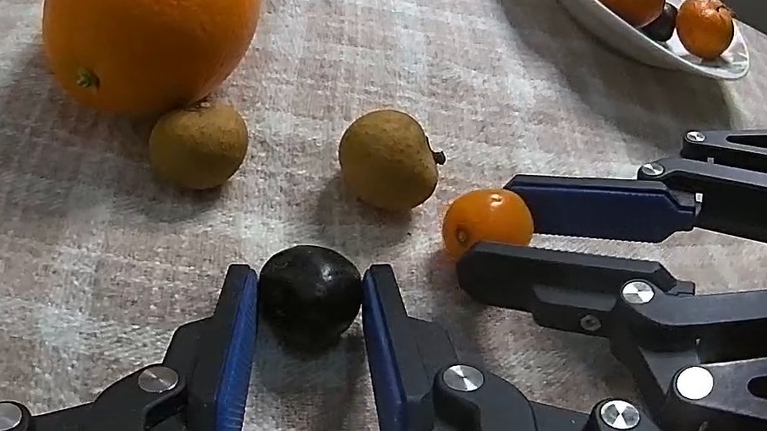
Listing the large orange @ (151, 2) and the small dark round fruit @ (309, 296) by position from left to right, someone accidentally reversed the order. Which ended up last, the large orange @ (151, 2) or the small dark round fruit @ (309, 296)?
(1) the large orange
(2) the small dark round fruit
1
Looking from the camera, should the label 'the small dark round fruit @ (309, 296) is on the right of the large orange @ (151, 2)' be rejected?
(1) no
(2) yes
1
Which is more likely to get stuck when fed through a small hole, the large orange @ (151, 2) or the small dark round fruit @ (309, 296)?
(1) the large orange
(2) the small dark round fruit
1
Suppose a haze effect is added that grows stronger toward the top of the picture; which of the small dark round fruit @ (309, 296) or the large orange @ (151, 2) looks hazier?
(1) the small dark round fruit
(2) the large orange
2
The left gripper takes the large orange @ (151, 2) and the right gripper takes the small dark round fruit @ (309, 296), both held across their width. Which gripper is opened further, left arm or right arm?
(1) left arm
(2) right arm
1
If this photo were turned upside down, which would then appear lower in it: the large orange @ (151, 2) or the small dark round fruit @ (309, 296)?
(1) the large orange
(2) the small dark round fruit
1
